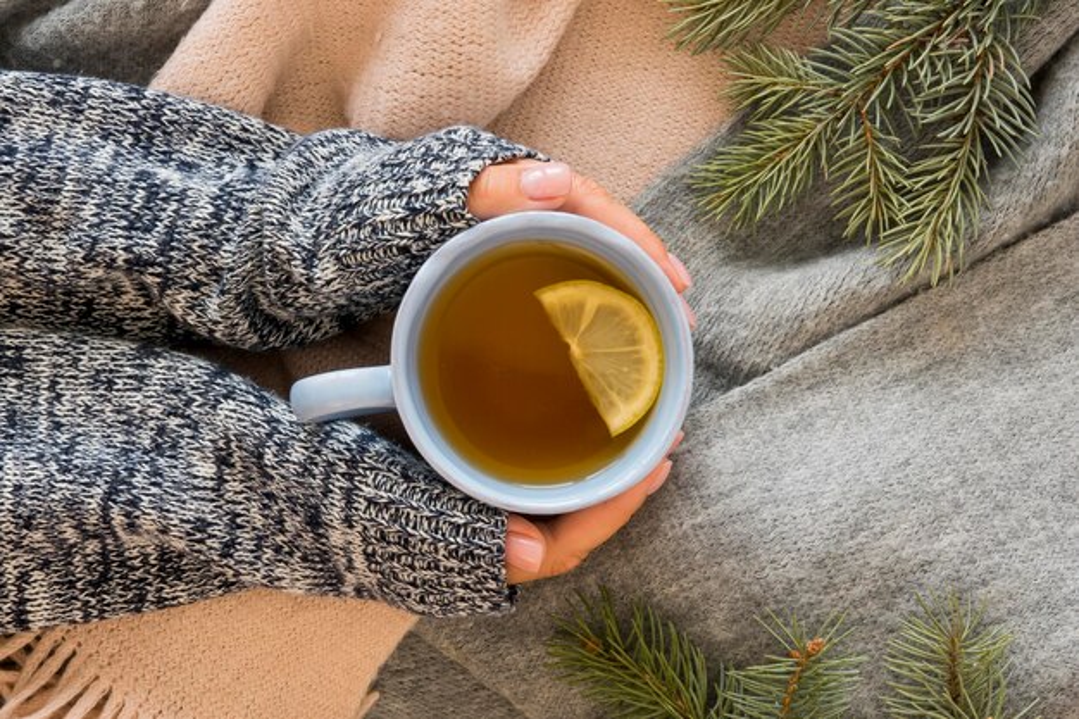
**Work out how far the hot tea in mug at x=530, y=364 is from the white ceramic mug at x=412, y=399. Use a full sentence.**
In the real scene, the hot tea in mug at x=530, y=364 and the white ceramic mug at x=412, y=399 are separated by 1.9 inches, point to point.

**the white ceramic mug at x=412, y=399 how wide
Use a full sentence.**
To grasp the white ceramic mug at x=412, y=399, the gripper must open about 3.6 inches.

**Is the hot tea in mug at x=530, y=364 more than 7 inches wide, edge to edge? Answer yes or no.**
No.

